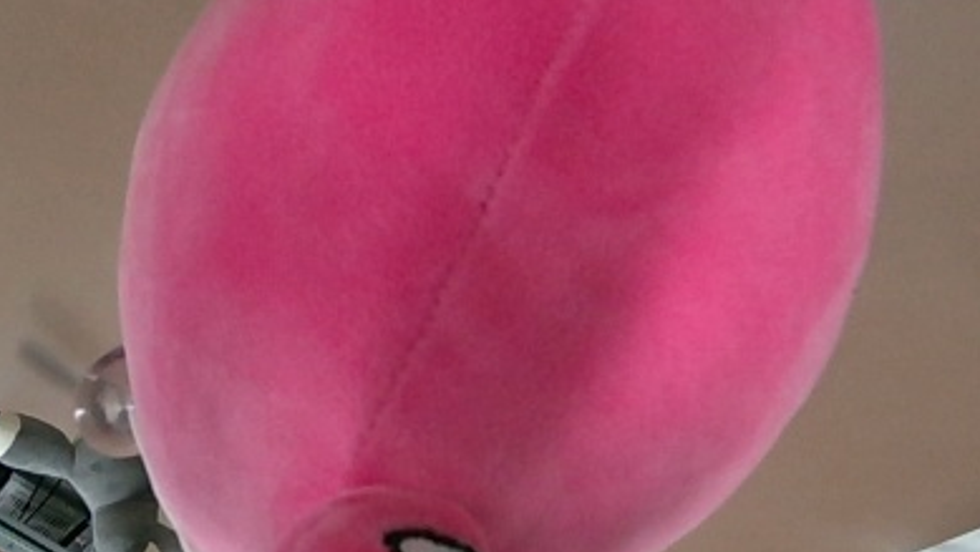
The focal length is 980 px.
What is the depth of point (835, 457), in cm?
65.6
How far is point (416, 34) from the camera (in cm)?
17.3
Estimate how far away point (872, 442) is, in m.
0.63
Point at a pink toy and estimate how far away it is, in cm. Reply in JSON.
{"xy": [505, 175], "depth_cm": 17.0}
